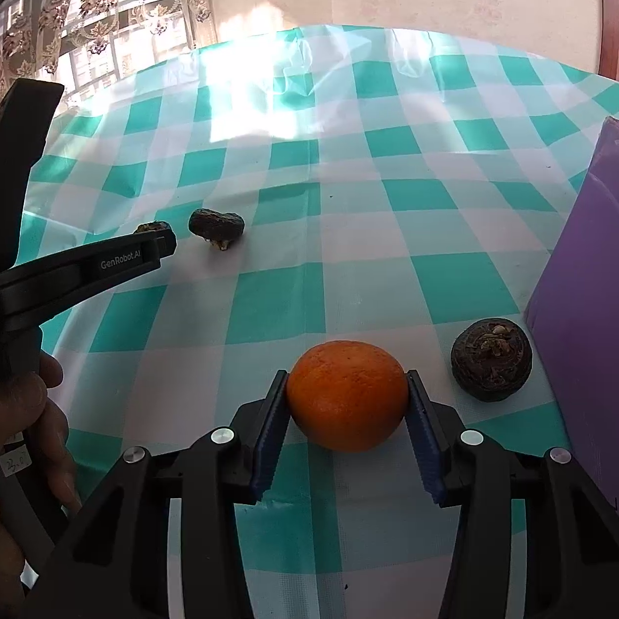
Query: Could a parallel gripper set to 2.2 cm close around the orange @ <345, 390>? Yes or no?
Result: no
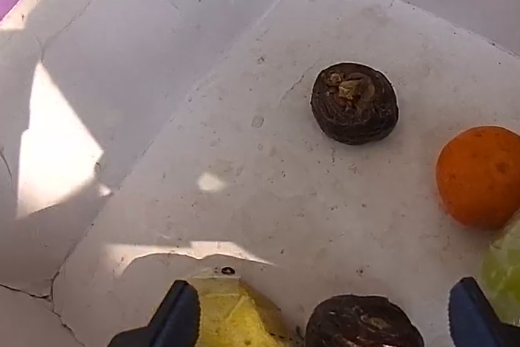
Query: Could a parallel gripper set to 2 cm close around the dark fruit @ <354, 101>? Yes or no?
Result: no
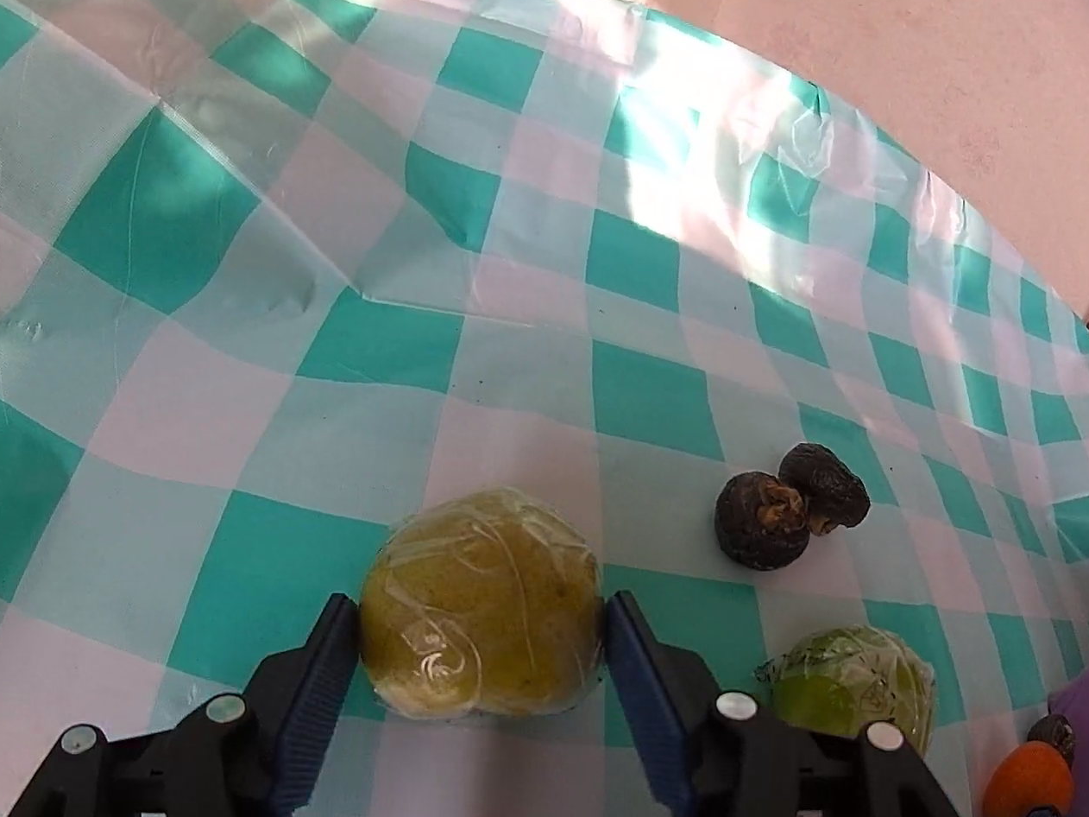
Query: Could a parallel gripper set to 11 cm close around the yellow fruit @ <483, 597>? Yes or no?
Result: yes
